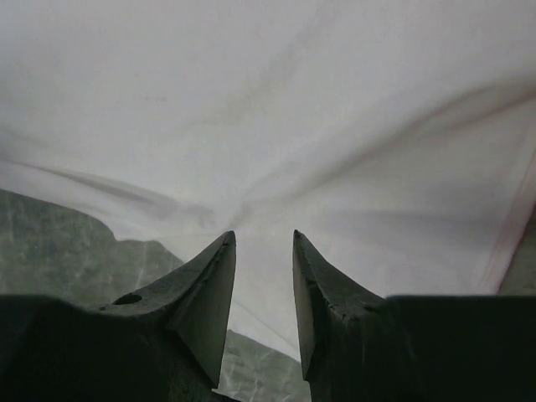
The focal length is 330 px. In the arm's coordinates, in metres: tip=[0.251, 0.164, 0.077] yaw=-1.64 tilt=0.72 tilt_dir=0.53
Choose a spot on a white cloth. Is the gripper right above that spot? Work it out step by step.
White cloth: at (367, 126)
Going straight down, the gripper lands at: (314, 200)
Offset right in the image ≈ 0.029 m
Offset up in the image ≈ 0.047 m
Image right, in the arm's axes = (cos(yaw), sin(yaw)) = (cos(-1.64), sin(-1.64)) = (-0.069, -0.998)
Image up, in the arm's axes = (-sin(yaw), cos(yaw)) = (0.998, -0.069)
Move = offset right × image right + offset up × image up = 0.029 × (-0.069, -0.998) + 0.047 × (0.998, -0.069) = (0.045, -0.032) m
Goal = tip + move = (0.251, 0.164) + (0.045, -0.032) = (0.296, 0.132) m
Distance to move = √(0.045² + (-0.032)²) = 0.055 m
Lined up (within 0.02 m)? 0.055 ≥ 0.02, so no
